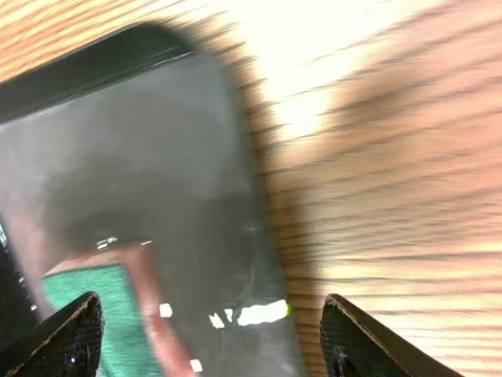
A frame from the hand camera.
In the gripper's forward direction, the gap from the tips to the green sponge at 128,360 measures 5.6 cm.
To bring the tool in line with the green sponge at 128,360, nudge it left.
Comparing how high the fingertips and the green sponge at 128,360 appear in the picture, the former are higher.
